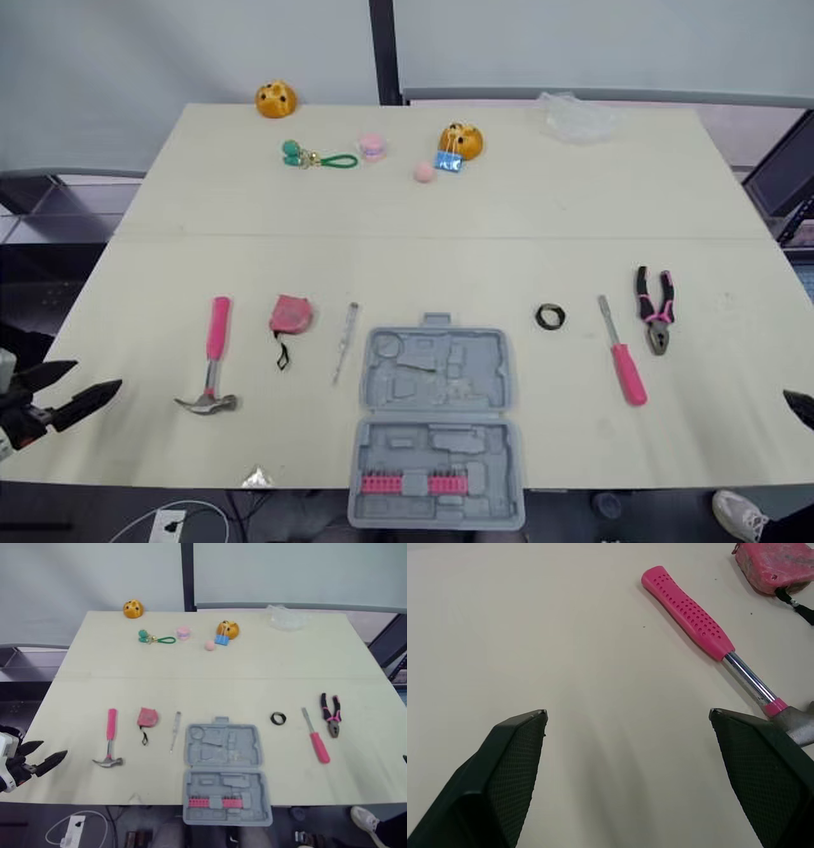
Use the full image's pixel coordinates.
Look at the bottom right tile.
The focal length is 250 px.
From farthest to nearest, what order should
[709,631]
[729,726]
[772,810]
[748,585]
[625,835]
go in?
[748,585] → [709,631] → [625,835] → [729,726] → [772,810]

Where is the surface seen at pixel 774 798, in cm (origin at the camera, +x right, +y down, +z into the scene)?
(4.3, 2.7, 6.3)

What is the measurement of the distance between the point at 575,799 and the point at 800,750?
0.381 ft

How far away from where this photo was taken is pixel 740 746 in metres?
0.080

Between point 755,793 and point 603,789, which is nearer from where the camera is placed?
point 755,793

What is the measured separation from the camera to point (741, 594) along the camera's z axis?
216 millimetres

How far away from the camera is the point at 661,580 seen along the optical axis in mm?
221

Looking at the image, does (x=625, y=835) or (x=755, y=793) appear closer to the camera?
(x=755, y=793)

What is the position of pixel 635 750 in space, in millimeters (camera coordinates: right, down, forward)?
(17, 35, 156)

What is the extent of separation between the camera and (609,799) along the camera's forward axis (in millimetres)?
144

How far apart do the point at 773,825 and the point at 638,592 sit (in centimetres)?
20.4

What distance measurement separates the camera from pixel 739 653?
0.195 metres

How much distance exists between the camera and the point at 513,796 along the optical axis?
67 mm

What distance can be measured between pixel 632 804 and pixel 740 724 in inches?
3.41

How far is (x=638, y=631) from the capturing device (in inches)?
7.99

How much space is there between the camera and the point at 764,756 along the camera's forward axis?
6.7 centimetres
